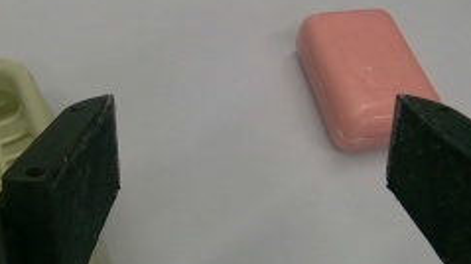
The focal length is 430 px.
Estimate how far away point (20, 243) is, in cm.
6.9
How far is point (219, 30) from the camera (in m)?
0.262
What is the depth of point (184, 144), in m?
0.215
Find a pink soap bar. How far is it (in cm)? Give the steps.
Pixel: (361, 66)
Edge pixels: (313, 94), (412, 55)
Span in the image = sqrt((412 - 313)^2 + (94 - 55)^2) = 106 px
Actual span ≈ 5.4 cm
Depth = focal length * actual span / span in the image = 430 * 5.4 / 106 = 21.9 cm
